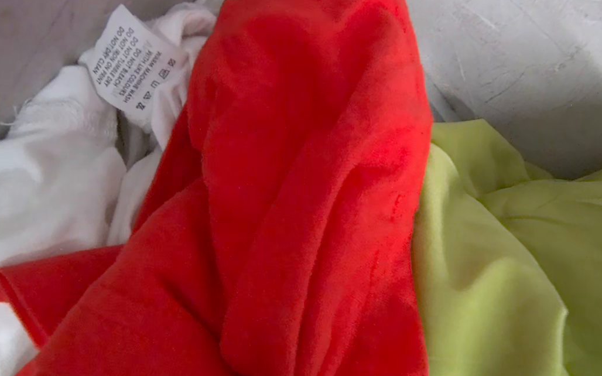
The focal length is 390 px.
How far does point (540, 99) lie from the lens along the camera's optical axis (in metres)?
0.306

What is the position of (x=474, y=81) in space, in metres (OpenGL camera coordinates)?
(0.139, 0.080, -0.323)

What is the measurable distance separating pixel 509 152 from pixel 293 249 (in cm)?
27.0

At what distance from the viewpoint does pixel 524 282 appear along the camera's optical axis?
0.126 meters

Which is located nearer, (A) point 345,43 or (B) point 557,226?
(A) point 345,43

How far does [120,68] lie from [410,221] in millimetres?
103

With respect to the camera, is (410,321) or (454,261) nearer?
(410,321)

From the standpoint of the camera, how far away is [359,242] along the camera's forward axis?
101 millimetres

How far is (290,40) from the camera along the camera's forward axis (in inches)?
4.61

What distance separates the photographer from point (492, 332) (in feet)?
0.382

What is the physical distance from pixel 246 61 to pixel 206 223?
0.150 feet

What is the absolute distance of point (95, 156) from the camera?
0.414 feet

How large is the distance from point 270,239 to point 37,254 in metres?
0.071

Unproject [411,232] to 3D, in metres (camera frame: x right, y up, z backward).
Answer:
(0.034, -0.013, -0.122)

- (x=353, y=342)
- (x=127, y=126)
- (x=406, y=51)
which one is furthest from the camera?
(x=127, y=126)

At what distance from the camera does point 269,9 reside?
12.3 centimetres

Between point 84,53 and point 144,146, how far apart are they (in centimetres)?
3.6

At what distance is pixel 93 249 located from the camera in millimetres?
116

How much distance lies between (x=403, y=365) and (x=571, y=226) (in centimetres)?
14.6

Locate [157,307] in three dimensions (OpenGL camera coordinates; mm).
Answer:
(-34, -26, -90)

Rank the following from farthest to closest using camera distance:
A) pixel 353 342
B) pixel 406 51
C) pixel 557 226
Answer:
pixel 557 226, pixel 406 51, pixel 353 342

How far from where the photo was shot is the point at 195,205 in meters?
0.105
